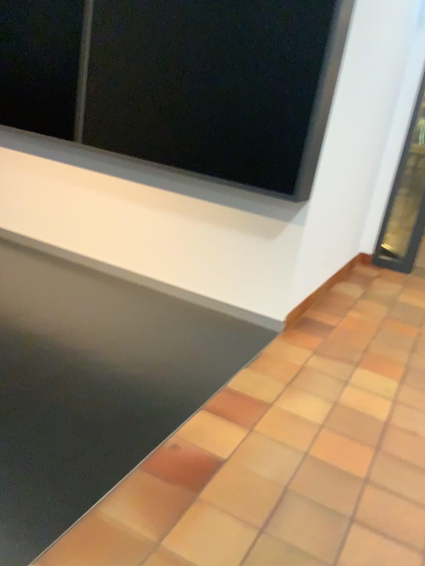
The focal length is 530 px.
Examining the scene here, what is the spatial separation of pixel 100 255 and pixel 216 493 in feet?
7.39

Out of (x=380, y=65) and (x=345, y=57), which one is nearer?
(x=345, y=57)

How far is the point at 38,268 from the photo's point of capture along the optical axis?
3.83 metres

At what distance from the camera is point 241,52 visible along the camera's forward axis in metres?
2.77

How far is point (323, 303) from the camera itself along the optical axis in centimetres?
415

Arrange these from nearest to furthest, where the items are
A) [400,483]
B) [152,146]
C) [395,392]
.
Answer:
[400,483] < [395,392] < [152,146]

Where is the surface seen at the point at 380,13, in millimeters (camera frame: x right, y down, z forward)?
(1138, -1830, 3523)

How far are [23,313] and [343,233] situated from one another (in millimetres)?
2638

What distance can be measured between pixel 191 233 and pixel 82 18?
146 cm

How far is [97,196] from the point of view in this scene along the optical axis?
3.69 meters

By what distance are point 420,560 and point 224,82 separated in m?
2.38

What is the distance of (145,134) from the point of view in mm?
3146

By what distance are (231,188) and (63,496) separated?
6.02 ft

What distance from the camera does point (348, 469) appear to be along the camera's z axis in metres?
2.18

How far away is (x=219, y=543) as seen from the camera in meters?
1.70

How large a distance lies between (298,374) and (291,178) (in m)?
1.07

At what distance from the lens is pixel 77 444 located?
6.72 ft

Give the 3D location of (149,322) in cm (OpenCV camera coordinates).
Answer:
(-39, 25, 327)

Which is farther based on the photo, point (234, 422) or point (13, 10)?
point (13, 10)

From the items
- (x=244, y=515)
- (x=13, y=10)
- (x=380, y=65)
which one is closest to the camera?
(x=244, y=515)

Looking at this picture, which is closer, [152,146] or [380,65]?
[152,146]

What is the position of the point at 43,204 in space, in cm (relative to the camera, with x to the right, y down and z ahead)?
(-126, -59, 395)

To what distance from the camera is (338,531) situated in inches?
72.2
